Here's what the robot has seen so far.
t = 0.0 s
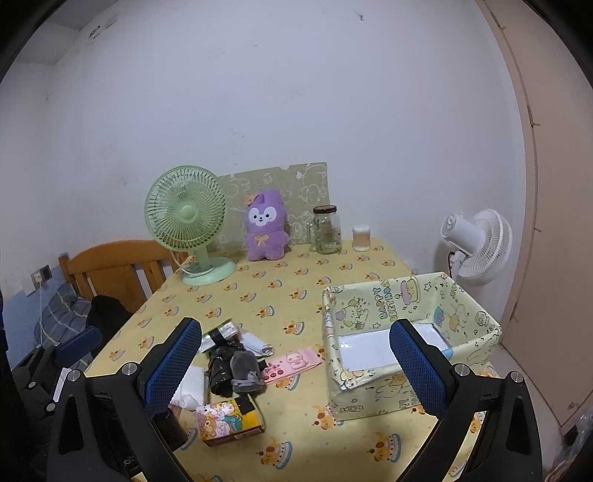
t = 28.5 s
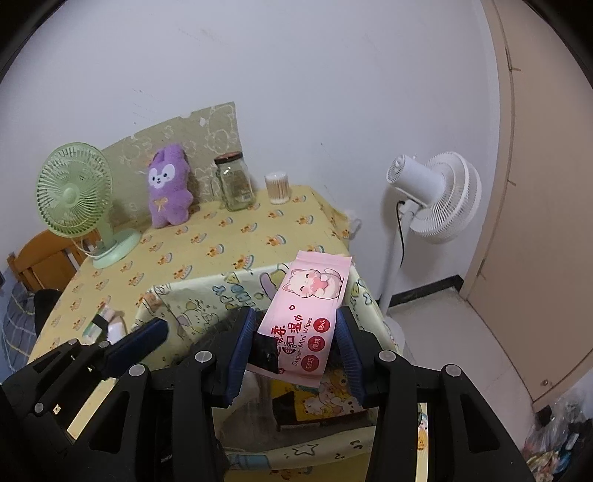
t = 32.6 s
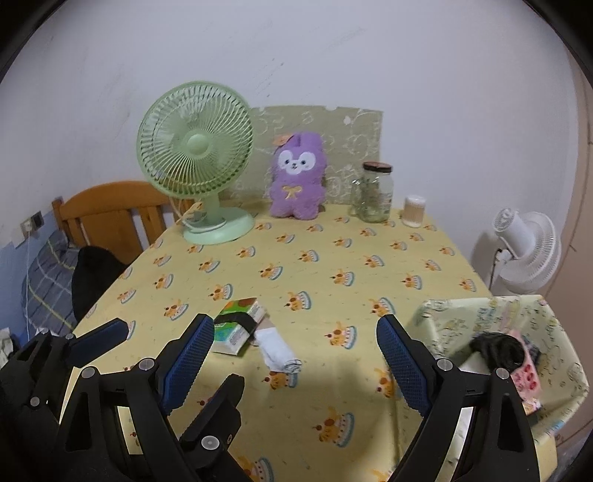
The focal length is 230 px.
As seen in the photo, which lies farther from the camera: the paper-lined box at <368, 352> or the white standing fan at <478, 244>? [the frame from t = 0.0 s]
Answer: white standing fan
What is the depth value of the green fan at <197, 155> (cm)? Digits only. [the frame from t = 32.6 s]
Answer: 33.0
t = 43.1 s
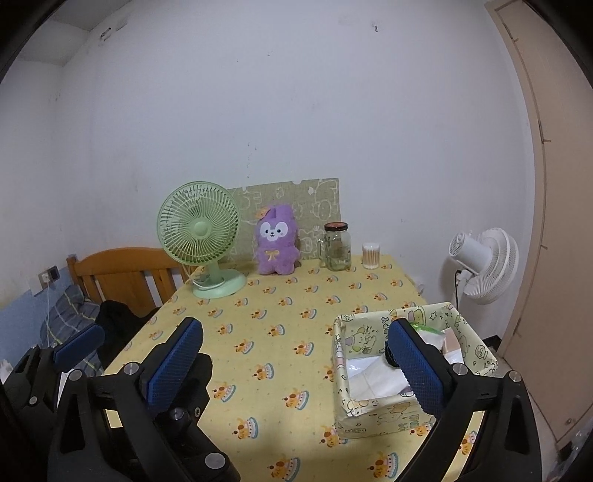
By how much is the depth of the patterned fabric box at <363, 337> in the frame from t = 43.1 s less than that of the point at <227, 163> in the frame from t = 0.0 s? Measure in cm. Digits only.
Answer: 40.1
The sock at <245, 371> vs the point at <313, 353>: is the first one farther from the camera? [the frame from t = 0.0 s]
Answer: no
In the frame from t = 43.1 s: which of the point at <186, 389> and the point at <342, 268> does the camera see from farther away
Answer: point at <342, 268>
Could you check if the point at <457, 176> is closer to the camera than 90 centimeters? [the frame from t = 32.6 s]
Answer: yes
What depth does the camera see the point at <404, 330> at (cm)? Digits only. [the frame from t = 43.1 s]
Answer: 9.4
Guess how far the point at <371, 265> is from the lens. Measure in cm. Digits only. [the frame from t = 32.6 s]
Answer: 39.1
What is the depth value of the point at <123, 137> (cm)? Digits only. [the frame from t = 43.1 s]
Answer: 68.4
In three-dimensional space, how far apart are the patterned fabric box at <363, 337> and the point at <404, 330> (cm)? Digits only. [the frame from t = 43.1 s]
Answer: 25.6
